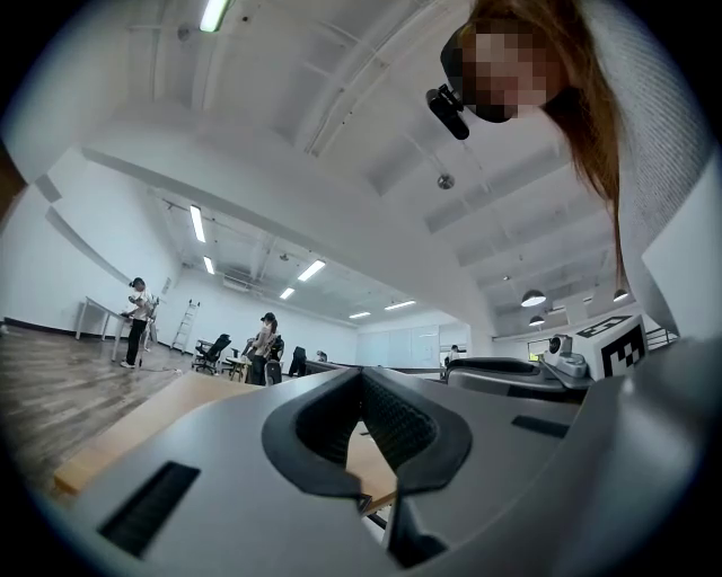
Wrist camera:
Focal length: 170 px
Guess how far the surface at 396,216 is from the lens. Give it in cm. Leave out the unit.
292.6

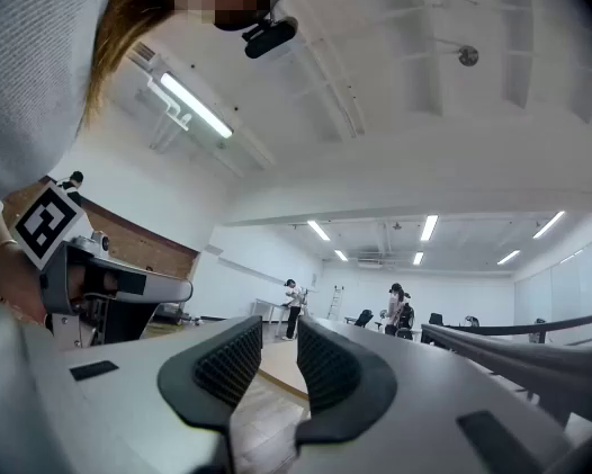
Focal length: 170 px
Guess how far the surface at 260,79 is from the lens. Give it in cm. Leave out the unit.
177.7

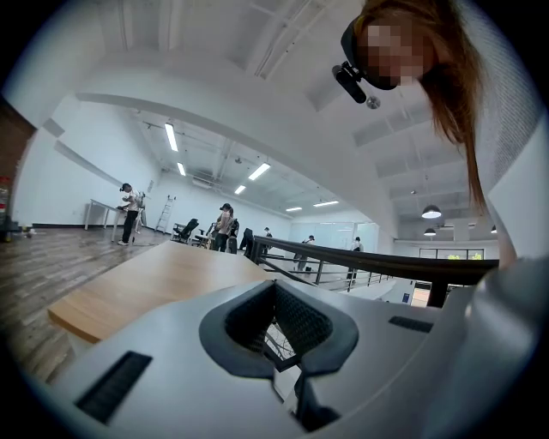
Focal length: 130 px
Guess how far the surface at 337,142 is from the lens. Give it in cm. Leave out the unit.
250.1

